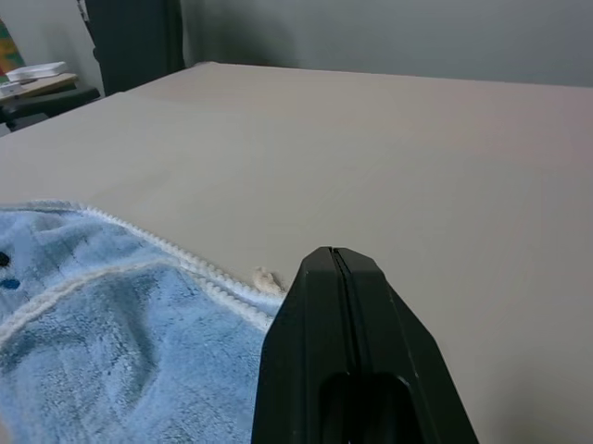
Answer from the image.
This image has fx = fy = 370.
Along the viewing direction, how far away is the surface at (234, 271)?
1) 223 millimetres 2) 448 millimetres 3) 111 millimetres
1

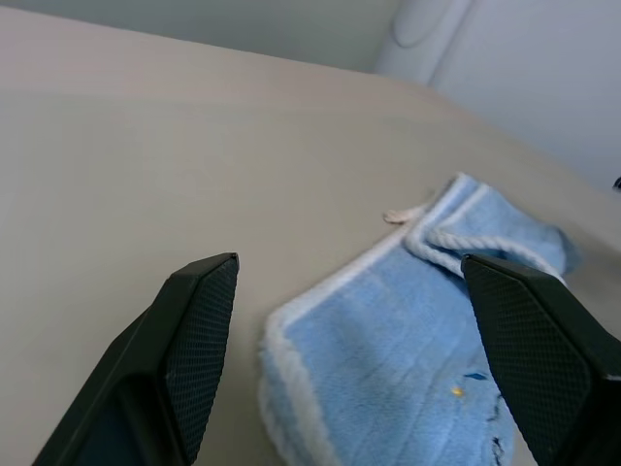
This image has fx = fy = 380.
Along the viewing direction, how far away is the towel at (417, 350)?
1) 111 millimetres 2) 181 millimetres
2

